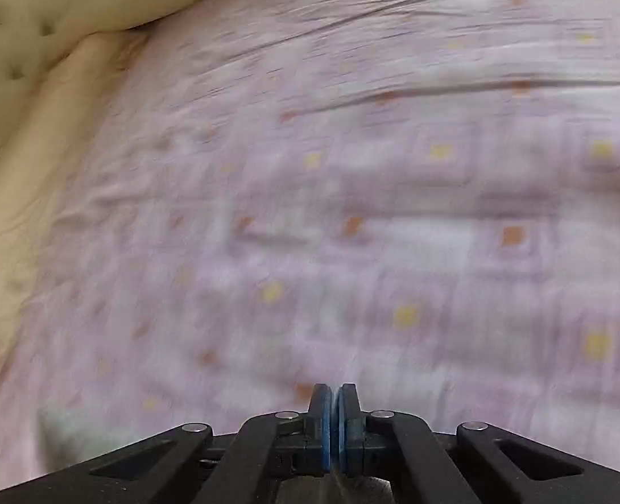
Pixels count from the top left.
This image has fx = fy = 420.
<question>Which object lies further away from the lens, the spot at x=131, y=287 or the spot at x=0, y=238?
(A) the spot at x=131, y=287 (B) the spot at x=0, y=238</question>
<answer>B</answer>
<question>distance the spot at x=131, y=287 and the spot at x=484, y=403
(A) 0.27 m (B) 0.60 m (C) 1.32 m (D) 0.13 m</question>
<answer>A</answer>
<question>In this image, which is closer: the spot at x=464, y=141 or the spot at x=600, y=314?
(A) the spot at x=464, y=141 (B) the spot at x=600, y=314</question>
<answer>B</answer>
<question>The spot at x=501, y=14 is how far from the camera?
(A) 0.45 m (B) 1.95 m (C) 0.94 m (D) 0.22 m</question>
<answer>D</answer>
